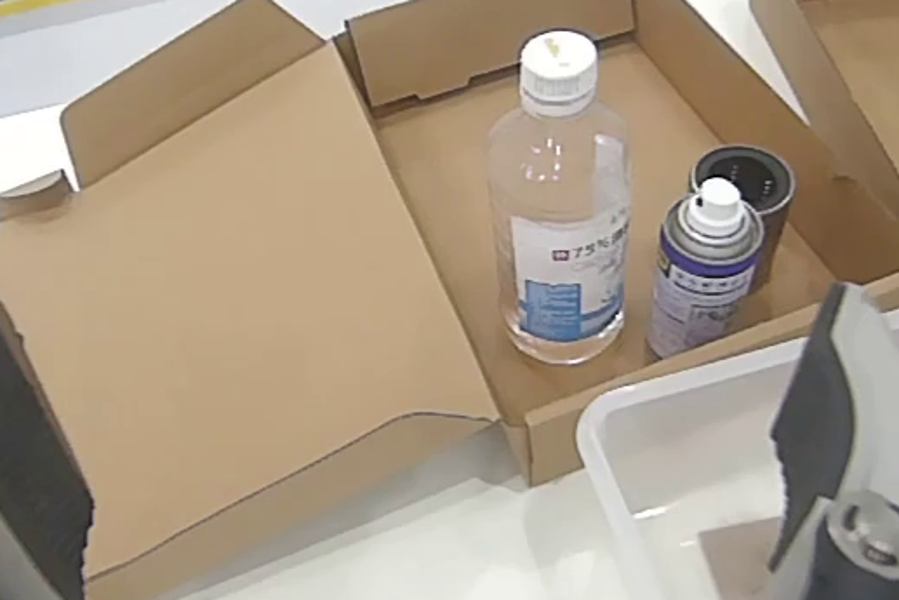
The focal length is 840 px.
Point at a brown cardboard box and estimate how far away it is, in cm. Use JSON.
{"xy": [256, 305], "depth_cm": 45.2}
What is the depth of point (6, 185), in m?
0.609
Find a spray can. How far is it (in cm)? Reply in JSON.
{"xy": [713, 235], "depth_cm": 36.2}
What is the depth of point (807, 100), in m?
0.519
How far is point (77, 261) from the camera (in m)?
0.534
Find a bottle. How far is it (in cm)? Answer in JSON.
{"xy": [559, 159], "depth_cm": 34.9}
